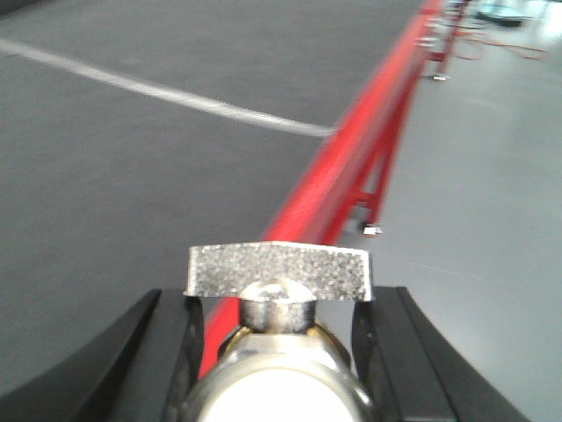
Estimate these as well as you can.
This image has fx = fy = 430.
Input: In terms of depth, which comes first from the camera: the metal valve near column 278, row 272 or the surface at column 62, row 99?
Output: The metal valve near column 278, row 272 is nearer the lens.
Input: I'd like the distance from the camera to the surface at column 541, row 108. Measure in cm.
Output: Somewhere near 338.7 centimetres.
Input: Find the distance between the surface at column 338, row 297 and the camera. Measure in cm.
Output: The surface at column 338, row 297 sits about 10.9 centimetres away.
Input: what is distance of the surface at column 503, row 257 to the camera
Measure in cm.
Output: About 208.0 centimetres from the camera.
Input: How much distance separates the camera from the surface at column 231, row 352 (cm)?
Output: Roughly 9.8 centimetres.
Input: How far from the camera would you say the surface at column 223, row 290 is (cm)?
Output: Around 11.3 centimetres.
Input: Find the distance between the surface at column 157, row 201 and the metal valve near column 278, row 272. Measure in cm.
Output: I get 44.2 centimetres.
